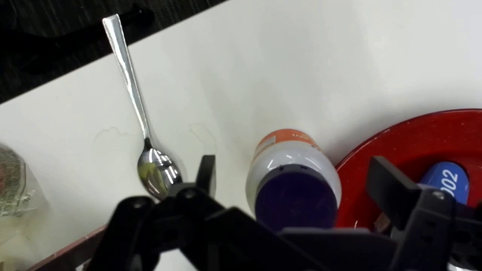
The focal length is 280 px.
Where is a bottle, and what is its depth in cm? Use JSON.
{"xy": [293, 185], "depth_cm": 16.5}
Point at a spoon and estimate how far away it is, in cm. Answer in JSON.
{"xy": [158, 169], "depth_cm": 27.9}
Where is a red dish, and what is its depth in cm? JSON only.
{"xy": [435, 137], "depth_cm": 23.1}
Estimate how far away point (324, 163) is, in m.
0.184
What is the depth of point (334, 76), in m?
0.250
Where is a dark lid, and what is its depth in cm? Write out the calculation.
Position in the image: (295, 203)
Edges: (256, 200), (334, 194)
Span in pixels = sqrt((334 - 256)^2 + (200 - 194)^2) = 78 px
Physical span: about 4.7 cm
Depth = focal length * physical span / span in pixels = 280 * 4.7 / 78 = 16.9 cm
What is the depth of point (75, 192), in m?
0.304
